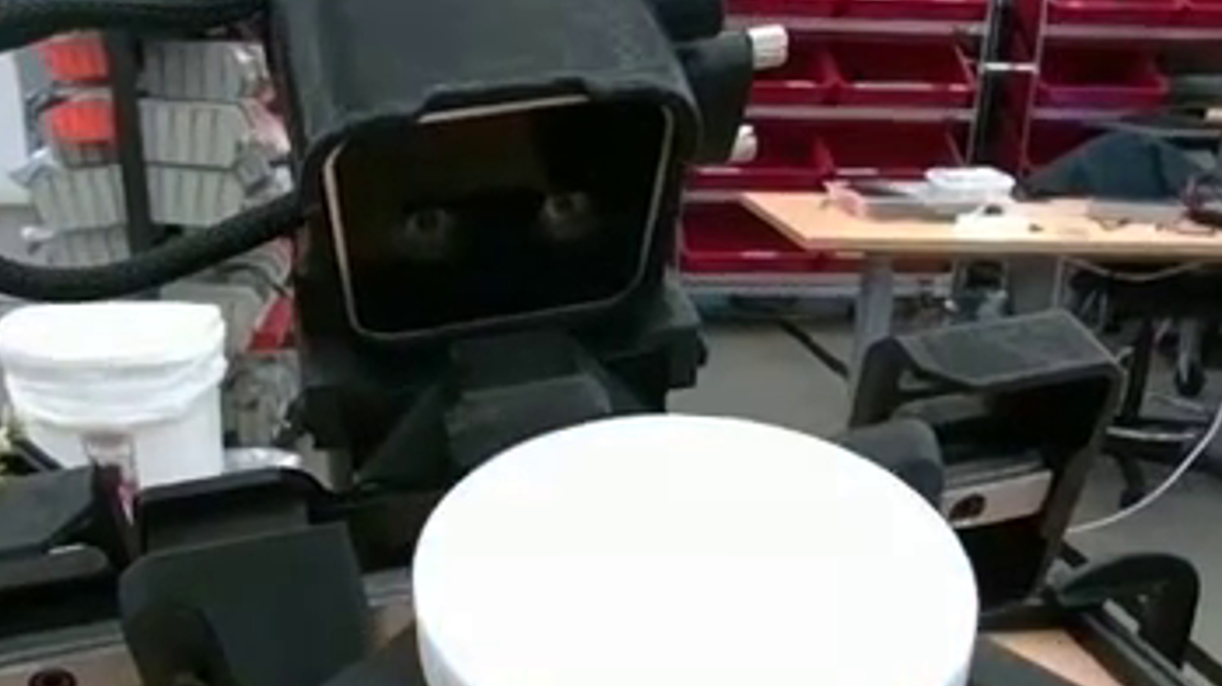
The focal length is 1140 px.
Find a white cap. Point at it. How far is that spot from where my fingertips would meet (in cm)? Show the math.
Where the fingertips would meet: at (672, 659), depth ≈ 10.9 cm
White cap: at (702, 586), depth ≈ 9.0 cm
Forward = object depth - fingertip depth = 9.0 - 10.9 = -1.9 cm
Right of the fingertips ≈ 0.1 cm
Down from the fingertips ≈ -0.9 cm
Total distance = sqrt(forward^2 + right^2 + down^2) = sqrt((-1.9)^2 + 0.1^2 + (-0.9)^2) = 2.1 cm
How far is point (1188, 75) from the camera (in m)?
4.255
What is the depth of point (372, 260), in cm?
15.0
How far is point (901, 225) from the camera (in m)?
2.574
